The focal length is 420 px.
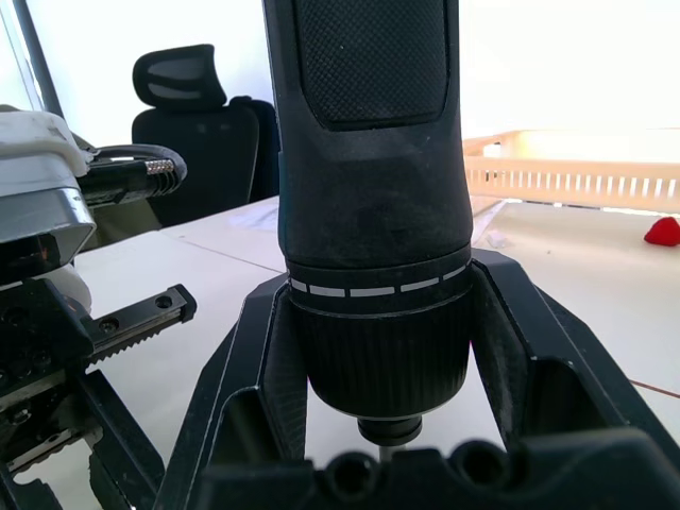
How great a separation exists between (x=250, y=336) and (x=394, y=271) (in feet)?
0.09

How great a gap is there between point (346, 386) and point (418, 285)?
0.99 inches

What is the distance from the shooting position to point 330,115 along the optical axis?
2.62 inches

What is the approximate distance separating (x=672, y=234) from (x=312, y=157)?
416mm

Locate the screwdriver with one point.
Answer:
(367, 159)

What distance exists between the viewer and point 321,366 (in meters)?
0.08

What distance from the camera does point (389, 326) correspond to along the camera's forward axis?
0.07 m

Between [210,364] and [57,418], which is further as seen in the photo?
[57,418]

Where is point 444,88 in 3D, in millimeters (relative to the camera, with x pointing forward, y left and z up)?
(68, -17, 27)

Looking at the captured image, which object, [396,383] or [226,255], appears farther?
[226,255]

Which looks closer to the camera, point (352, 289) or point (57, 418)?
point (352, 289)

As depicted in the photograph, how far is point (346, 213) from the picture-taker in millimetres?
69

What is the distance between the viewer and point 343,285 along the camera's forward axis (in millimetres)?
72

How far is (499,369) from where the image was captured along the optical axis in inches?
2.62

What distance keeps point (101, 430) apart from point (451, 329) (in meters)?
0.11

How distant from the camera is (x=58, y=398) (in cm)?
12.3

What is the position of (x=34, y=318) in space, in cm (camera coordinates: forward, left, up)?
(11.6, 8.7, -1.9)

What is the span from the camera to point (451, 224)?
0.07m
